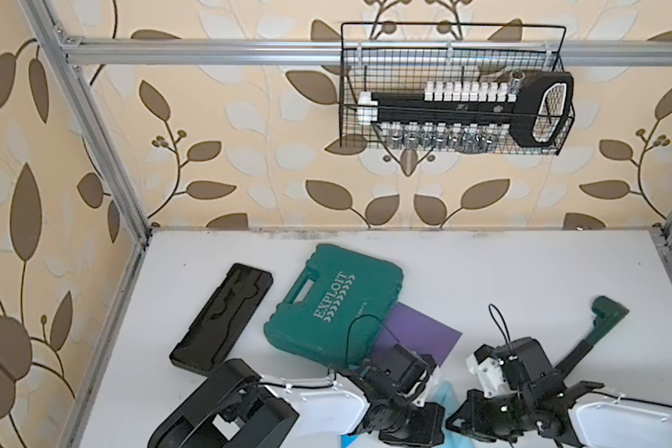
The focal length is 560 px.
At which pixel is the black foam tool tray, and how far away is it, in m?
(212, 337), 1.037 m
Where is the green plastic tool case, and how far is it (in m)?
(337, 310), 1.030 m
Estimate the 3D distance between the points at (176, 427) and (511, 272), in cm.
84.2
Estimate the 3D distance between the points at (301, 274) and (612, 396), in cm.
65.3
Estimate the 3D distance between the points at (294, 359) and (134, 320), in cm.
35.4
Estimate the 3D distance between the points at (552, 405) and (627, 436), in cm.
10.8
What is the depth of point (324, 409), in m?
0.600
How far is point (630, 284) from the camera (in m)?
1.131
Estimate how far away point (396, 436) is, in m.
0.824
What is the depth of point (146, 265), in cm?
119.4
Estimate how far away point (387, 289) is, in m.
1.071
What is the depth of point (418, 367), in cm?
78.1
